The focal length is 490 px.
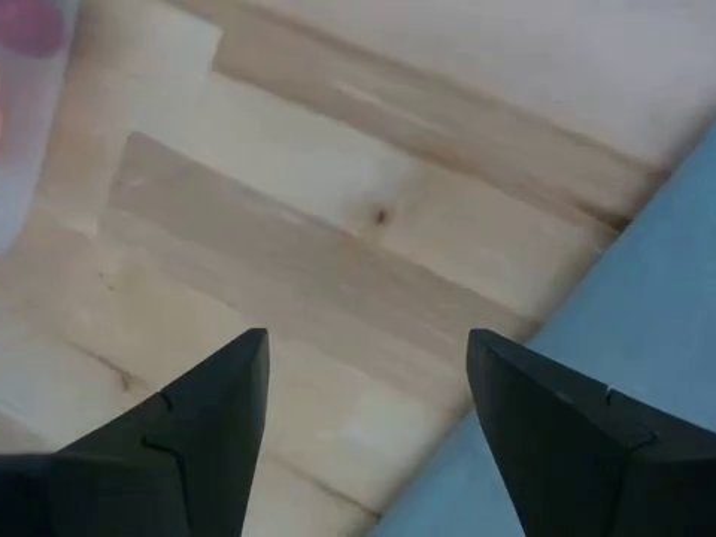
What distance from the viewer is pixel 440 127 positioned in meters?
0.156

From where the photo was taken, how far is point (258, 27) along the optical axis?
0.510ft

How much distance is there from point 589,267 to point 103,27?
18.2cm

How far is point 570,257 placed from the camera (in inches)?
6.28

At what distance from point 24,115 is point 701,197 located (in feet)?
0.734

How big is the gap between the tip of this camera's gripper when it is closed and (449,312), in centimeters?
6.4

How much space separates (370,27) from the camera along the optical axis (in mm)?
152

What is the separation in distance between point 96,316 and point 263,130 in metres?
0.097

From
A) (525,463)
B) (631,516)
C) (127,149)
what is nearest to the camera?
(631,516)

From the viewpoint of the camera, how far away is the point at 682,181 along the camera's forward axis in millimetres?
145

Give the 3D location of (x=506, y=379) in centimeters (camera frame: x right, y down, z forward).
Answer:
(2.7, 2.0, 8.9)

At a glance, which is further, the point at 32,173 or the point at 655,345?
the point at 32,173

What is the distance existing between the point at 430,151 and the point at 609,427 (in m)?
0.110

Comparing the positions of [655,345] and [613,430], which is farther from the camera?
[655,345]

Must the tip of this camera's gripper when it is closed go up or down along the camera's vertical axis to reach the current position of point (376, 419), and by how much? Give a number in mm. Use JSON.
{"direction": "down", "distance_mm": 38}

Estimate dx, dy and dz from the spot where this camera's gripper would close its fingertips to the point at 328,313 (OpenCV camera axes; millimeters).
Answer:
(-16, -2, 63)

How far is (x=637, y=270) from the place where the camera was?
5.96 inches

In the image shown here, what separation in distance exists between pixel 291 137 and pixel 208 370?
0.332ft

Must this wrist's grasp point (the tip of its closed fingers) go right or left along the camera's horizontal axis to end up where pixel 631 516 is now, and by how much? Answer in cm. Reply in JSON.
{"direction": "right", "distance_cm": 2.8}

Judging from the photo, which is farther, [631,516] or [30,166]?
[30,166]

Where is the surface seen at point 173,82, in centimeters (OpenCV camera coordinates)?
(-6.3, -6.3, 16.2)

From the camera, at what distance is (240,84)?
160mm

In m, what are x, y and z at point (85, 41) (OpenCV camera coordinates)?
(-0.094, -0.079, 0.162)

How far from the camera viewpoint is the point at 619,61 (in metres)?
0.146

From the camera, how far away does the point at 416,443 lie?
17.9 centimetres

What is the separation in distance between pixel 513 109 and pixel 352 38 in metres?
0.055

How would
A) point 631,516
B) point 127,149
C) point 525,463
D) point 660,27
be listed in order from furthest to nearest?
point 127,149 > point 660,27 > point 525,463 > point 631,516
